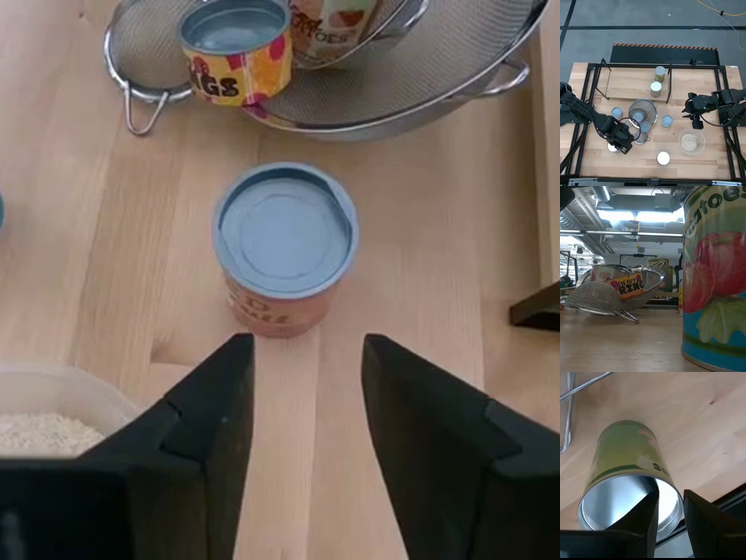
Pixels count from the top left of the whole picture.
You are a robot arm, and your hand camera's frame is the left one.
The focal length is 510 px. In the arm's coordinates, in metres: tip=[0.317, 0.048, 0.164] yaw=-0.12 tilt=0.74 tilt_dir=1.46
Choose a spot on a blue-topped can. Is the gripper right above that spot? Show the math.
Blue-topped can: pixel (287, 249)
Going straight down, the gripper lands at: (291, 437)
Gap right in the image ≈ -0.004 m
Gap up in the image ≈ 0.071 m
Image right, in the arm's axes = (cos(yaw), sin(yaw)) = (cos(-0.12), sin(-0.12)) = (0.993, -0.120)
Image up, in the arm's axes = (-sin(yaw), cos(yaw)) = (0.120, 0.993)
Move = gap right × image right + gap up × image up = -0.004 × (0.993, -0.120) + 0.071 × (0.120, 0.993) = (0.005, 0.071) m
New position = tip + move = (0.317, 0.048) + (0.005, 0.071) = (0.322, 0.119) m
Length of the move = √(0.005² + 0.071²) = 0.071 m
Lined up (within 0.02 m)? 0.071 ≥ 0.02, so no
